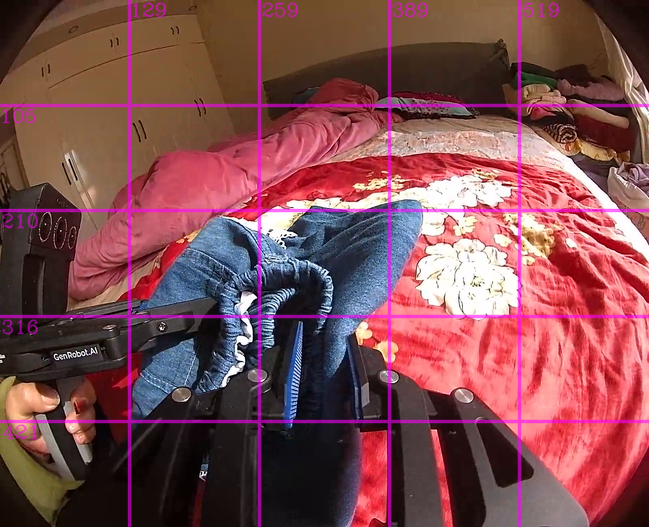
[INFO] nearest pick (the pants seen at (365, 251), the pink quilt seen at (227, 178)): The pants
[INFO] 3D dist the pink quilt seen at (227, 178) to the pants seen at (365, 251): 529 mm
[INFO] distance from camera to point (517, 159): 468 mm
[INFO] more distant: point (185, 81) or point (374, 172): Point (185, 81)
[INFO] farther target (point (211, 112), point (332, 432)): Point (211, 112)
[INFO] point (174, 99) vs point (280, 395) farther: Point (174, 99)
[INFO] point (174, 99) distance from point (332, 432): 2913 mm
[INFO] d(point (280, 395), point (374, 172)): 516 mm
